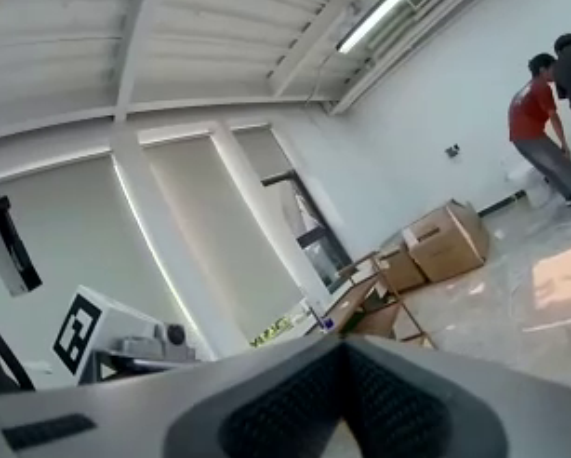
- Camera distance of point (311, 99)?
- Close to 128.2 inches.
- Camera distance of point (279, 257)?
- Close to 100.7 inches.
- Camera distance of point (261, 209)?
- Close to 99.7 inches.
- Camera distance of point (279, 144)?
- Close to 122.7 inches.
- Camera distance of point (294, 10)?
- Close to 79.3 inches.
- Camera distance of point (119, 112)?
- Close to 75.2 inches.
